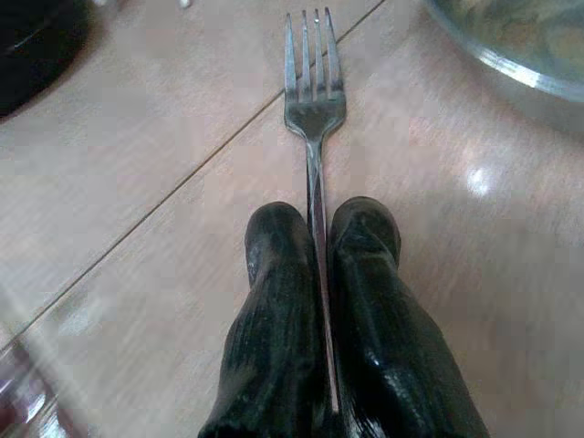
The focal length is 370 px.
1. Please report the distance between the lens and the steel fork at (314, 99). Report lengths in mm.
131 millimeters.
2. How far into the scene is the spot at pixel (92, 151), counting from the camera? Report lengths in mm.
144 millimeters.
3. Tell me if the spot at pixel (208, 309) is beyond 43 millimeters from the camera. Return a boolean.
True
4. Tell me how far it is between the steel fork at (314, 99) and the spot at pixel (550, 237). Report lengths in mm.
85 millimeters.
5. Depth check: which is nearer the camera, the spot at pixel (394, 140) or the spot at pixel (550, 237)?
The spot at pixel (550, 237).
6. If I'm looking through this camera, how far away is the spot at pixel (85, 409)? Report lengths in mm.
97 millimeters.
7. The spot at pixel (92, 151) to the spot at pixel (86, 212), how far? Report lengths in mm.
29 millimeters.
